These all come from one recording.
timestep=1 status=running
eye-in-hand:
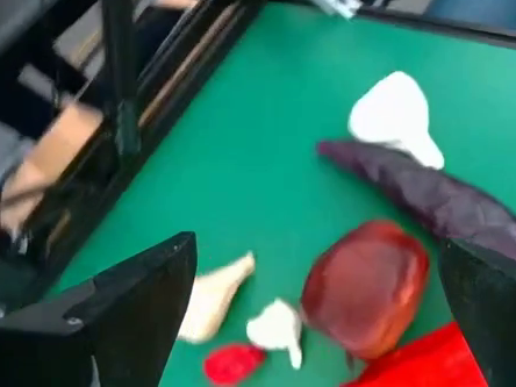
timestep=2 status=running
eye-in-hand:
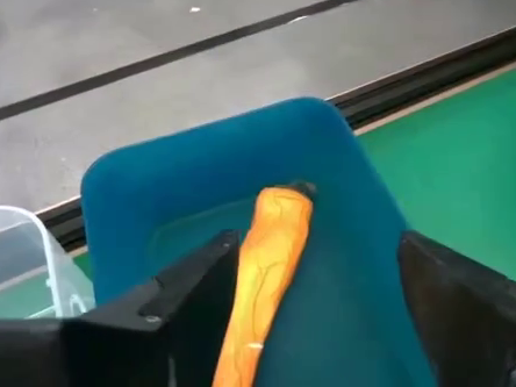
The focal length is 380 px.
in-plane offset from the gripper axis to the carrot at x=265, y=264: left by 2 centimetres, down by 5 centimetres
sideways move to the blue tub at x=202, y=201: left by 6 centimetres
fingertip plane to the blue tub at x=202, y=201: 13 centimetres
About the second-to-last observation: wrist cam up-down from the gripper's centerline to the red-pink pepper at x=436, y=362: down by 10 centimetres
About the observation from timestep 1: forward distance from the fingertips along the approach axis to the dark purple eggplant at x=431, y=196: 11 centimetres
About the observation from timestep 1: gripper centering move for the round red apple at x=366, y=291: right by 3 centimetres, down by 6 centimetres
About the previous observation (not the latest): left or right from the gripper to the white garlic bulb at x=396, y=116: right
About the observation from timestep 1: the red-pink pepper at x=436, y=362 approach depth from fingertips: 5 centimetres
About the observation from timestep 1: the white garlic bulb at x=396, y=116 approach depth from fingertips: 15 centimetres
